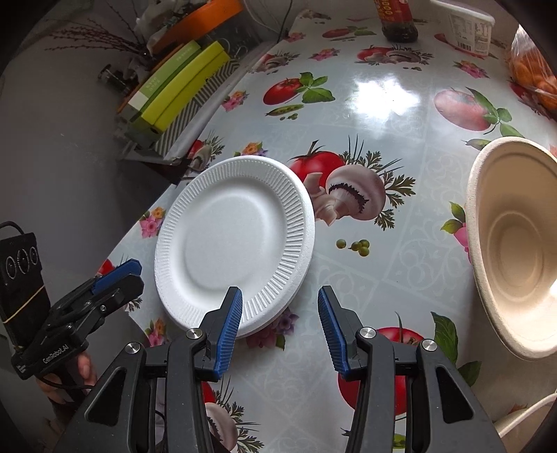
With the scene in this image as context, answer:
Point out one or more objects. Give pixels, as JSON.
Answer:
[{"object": "beige bowl", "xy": [515, 244]}]

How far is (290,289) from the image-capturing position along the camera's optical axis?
0.143 m

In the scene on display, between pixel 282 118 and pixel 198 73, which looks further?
pixel 198 73

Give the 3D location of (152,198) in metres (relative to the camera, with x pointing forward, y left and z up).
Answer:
(0.996, 0.671, 0.207)

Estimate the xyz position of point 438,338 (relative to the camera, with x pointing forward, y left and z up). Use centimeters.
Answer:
(9.9, -10.4, -6.6)

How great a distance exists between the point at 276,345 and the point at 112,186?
108.5 cm

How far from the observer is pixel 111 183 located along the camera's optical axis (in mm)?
786

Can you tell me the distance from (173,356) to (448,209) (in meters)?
0.185

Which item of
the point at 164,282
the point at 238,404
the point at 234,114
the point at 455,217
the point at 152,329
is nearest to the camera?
the point at 455,217

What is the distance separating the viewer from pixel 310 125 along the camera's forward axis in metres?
0.214

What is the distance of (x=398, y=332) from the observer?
0.377 ft

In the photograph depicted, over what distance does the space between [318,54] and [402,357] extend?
1.395 feet

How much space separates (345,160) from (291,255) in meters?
0.099

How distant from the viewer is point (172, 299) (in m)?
0.184

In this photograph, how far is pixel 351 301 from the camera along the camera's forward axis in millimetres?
138

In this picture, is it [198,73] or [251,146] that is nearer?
[251,146]

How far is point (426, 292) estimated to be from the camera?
114 millimetres

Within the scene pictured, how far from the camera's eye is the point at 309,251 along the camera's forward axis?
0.150m
